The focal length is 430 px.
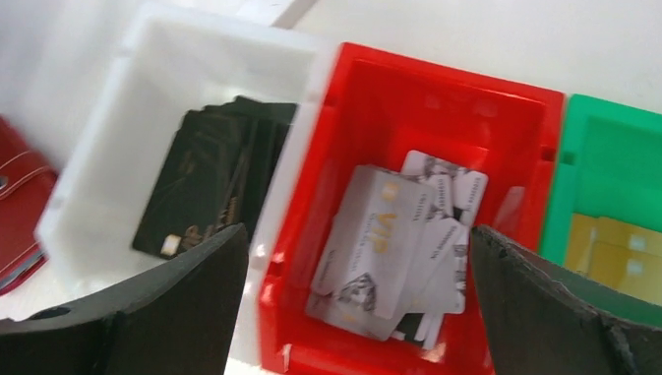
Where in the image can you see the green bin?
(635, 135)

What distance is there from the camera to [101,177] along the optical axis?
244 mm

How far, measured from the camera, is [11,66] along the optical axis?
346 millimetres

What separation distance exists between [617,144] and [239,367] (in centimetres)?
25.9

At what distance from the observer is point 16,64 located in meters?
0.35

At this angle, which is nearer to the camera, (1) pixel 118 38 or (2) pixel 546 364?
(2) pixel 546 364

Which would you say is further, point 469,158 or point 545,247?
point 469,158

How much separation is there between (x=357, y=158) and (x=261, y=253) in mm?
103

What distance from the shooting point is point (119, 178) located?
25.9cm

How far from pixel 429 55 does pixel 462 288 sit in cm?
16.7

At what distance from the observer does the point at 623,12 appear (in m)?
0.30

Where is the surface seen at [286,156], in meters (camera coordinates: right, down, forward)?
(-0.022, -0.016, 0.219)

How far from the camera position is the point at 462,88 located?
0.22 meters

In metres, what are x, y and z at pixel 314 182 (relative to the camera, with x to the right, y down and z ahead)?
(-0.008, -0.002, 0.213)

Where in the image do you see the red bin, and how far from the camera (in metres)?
[498, 115], 0.231 metres

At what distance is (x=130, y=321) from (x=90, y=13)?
35.1 cm

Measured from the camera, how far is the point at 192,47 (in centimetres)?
26.7

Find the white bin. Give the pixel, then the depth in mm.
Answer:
(104, 135), 239 mm

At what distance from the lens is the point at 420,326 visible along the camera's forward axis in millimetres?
255

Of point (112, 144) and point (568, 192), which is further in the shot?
point (112, 144)
